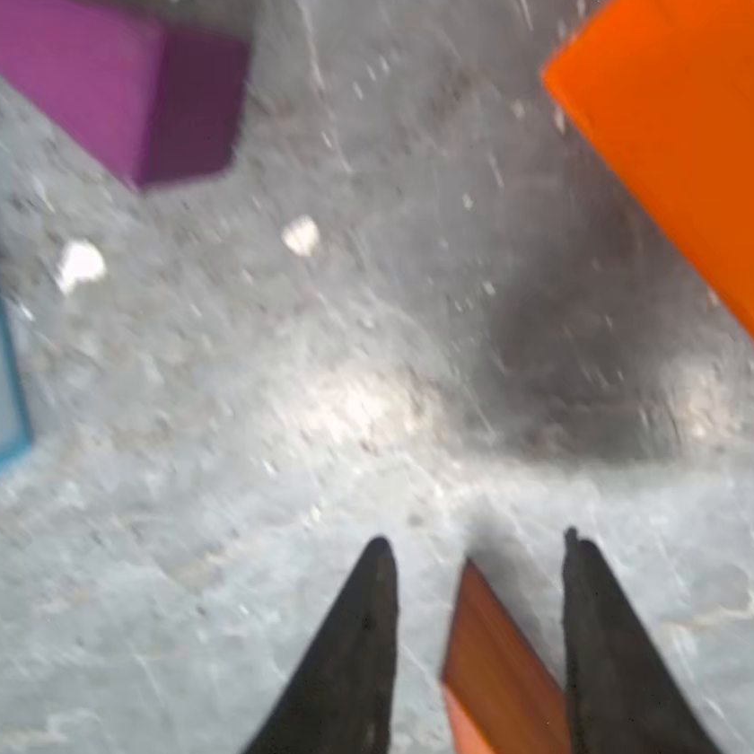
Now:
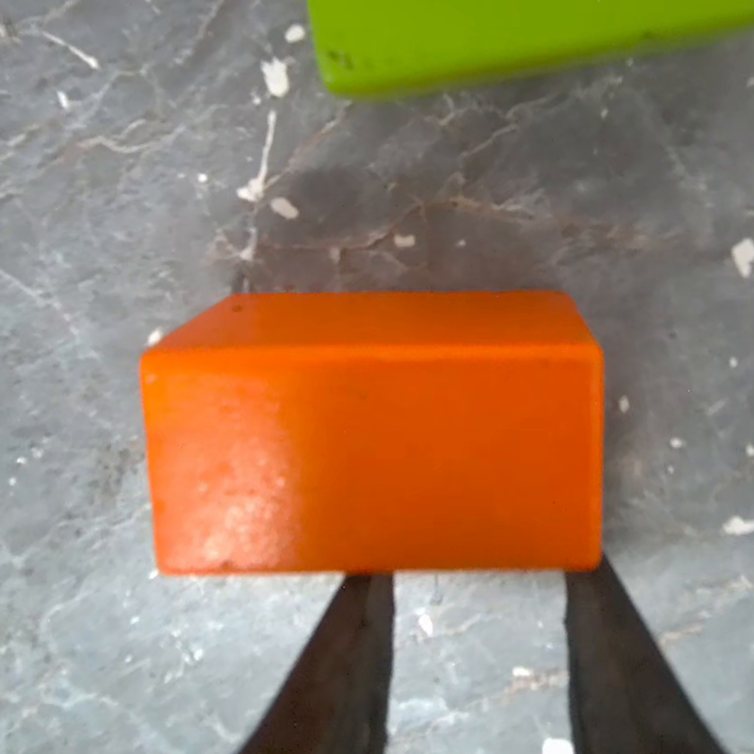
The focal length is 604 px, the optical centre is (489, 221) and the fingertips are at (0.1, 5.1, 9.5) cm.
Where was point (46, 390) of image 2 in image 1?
[404, 6]
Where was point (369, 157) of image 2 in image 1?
out of view
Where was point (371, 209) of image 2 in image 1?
out of view
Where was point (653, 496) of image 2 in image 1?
out of view
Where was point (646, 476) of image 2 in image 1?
out of view
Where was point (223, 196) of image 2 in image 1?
out of view
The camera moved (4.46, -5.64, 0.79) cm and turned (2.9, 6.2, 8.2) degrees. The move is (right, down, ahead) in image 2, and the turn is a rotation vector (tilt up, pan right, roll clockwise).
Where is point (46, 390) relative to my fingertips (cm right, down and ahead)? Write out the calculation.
In image 1: (404, 6)
Lens distortion: small
Without the rotation = (404, 6) rotated by (-2.9, -6.2, -8.2) degrees = (310, 54)
Parallax in y = 54 - 390 = -336 px
Pixels from centre = 54 - 221 = -167 px
Depth = (focal length * move down - pixels from centre * move ahead) / parallax = (604 * (-5.64) - (-167) * 0.79) / (-336) = (-3406.56 - (-131.93)) / (-336) = -3274.63 / (-336) = 9.7 cm
Right of the camera: about -7.2 cm
Down from the camera: about 2.5 cm
From the fingertips = (right, down, depth) - fingertips = (-7.2, 2.5, 9.7) - (0.1, 5.1, 9.5) = (-7.3, -2.6, 0.2) cm
Between the fingers? no
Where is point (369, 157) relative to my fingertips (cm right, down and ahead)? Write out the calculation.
In image 1: out of view, so can't triangulate
Estimated depth: about 10.2 cm
Right of the camera = (x - centre x) * depth / focal length = (369 - 489) * 10.2 / 604 = -2.0 cm
Down from the camera = (y - centre y) * depth / focal length = (157 - 221) * 10.2 / 604 = -1.1 cm
From the fingertips = (right, down, depth) - fingertips = (-2.0, -1.1, 10.2) - (0.1, 5.1, 9.5) = (-2.1, -6.2, 0.7) cm
Between the fingers? no
